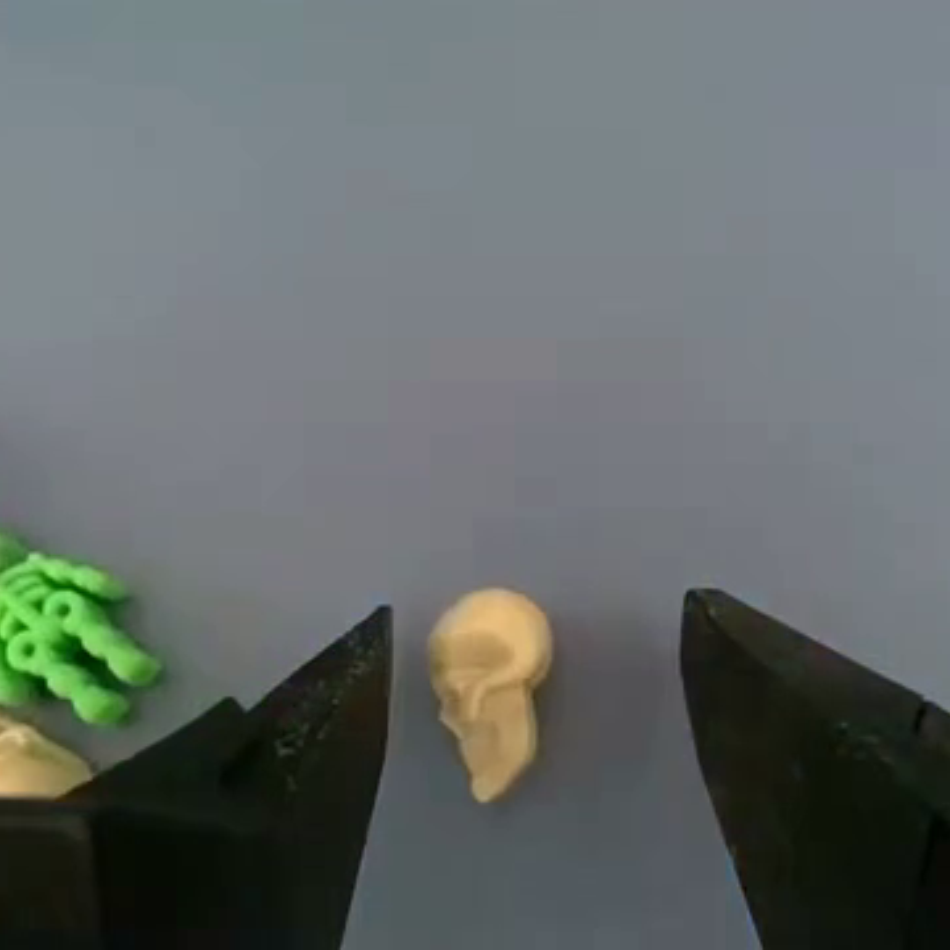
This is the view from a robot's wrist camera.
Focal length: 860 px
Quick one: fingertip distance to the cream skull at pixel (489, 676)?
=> approx 0.3 inches
